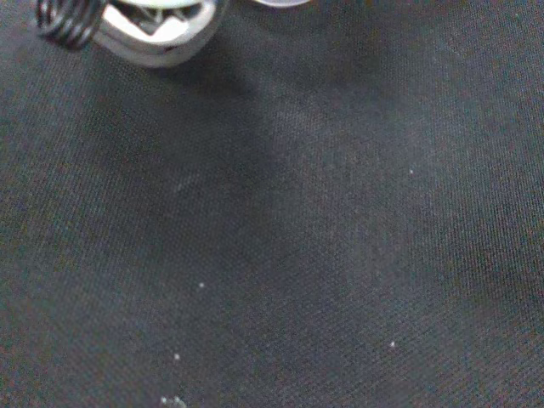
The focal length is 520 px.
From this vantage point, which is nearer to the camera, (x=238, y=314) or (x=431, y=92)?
(x=238, y=314)

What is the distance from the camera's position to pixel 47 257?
3.66 inches

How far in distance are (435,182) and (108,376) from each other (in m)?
0.078

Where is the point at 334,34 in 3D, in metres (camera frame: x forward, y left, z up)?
(0.134, -0.015, 0.044)

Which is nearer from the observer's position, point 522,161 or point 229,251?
point 229,251

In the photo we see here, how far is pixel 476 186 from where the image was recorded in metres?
0.118

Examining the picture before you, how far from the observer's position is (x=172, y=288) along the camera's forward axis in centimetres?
9.4

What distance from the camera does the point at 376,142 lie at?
119 millimetres

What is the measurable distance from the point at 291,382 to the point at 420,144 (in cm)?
6.3

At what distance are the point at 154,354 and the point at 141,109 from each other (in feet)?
0.172

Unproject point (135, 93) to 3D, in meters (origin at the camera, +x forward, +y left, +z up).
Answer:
(0.114, 0.030, 0.024)

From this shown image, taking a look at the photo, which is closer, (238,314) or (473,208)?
(238,314)

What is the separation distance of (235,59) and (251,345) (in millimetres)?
68

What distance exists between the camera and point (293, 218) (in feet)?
0.346

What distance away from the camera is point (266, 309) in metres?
0.095

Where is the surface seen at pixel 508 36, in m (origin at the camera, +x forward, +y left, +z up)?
(0.146, -0.065, 0.047)

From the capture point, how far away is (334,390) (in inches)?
3.56

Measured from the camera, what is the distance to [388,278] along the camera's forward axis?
0.103 m

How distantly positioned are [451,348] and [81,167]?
7.9 centimetres

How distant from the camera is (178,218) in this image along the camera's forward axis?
10.1 cm

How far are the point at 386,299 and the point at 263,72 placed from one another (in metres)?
0.060
